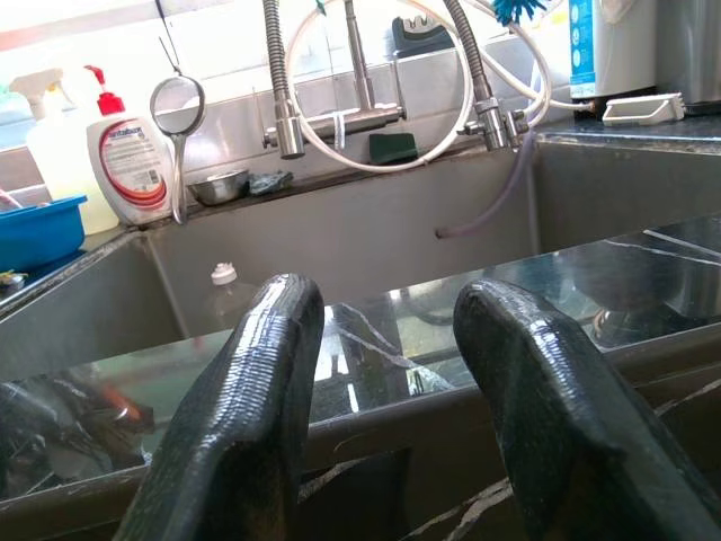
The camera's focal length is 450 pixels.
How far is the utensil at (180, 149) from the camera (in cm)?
58.8
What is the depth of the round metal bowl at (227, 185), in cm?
57.1
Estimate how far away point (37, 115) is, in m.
0.557
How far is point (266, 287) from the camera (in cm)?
9.5
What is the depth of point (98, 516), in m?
0.124
